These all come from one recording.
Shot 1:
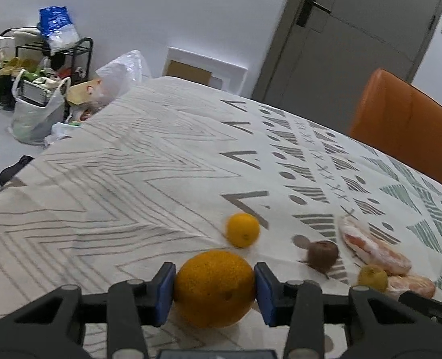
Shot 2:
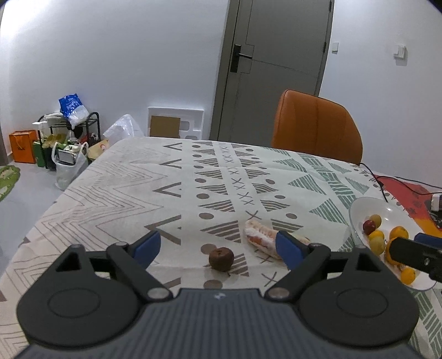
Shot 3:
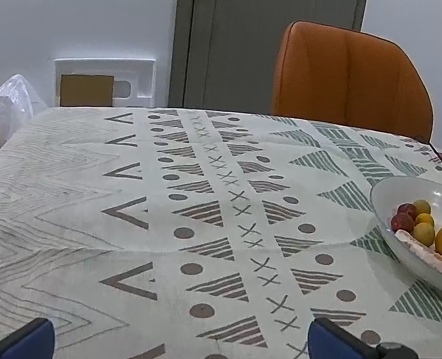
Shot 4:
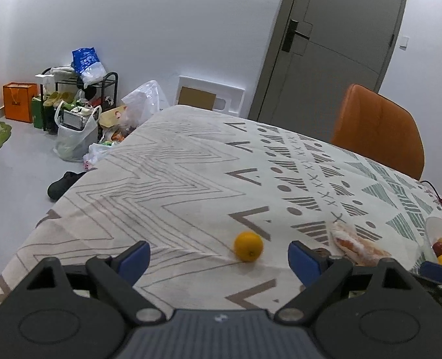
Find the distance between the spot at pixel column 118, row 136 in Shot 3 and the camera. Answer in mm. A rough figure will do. approx. 516 mm
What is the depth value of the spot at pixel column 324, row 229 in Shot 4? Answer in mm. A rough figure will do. approx. 247 mm
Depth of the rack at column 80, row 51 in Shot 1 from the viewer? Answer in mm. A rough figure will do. approx. 1485 mm
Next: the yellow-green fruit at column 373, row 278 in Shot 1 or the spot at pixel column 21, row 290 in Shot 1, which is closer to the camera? the spot at pixel column 21, row 290 in Shot 1
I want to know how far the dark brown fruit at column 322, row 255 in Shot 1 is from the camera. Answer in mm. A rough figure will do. approx. 213 mm
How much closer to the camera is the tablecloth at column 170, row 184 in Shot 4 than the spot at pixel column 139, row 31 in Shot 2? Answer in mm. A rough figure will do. 927 mm
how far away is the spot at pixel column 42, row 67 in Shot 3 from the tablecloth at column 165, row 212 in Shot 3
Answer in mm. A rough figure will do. approx. 1585 mm
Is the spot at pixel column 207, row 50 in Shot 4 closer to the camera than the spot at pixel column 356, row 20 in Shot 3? yes
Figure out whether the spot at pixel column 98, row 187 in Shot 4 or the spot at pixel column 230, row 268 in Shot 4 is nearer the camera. the spot at pixel column 230, row 268 in Shot 4
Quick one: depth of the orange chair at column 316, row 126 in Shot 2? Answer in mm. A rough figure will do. approx. 765 mm
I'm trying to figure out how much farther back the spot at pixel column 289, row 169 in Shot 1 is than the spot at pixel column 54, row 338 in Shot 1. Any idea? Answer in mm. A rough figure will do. approx. 275 mm
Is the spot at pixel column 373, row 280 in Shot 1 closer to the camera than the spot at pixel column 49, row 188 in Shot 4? yes
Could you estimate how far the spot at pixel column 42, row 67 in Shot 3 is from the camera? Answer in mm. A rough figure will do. approx. 1645 mm
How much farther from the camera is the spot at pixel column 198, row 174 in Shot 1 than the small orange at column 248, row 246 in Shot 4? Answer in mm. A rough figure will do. 76 mm
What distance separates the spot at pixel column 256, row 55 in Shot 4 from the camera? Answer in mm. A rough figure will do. approx. 1451 mm
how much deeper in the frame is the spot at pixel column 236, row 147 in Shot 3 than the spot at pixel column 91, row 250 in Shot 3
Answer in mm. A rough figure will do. approx. 213 mm
